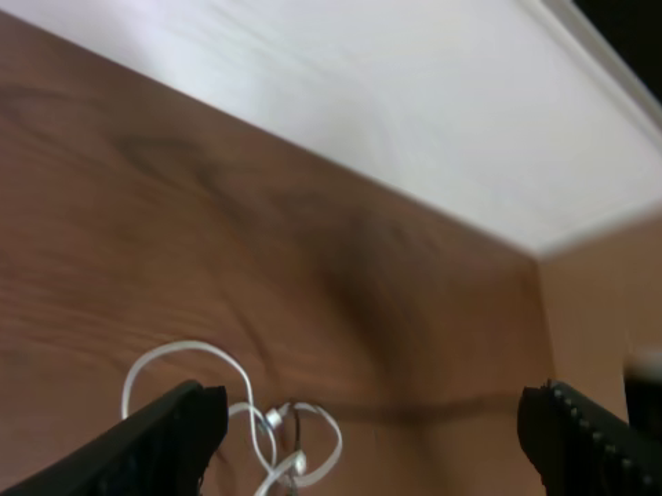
1. Pixel (202, 28) is how far from the camera?
around 0.504 m
2. how far is pixel (619, 266) from the white wall @ (386, 112) in real life
around 0.613 m
3. Estimate, in the real 3D scene, the distance from pixel (636, 203) to pixel (466, 36).
around 0.547 m
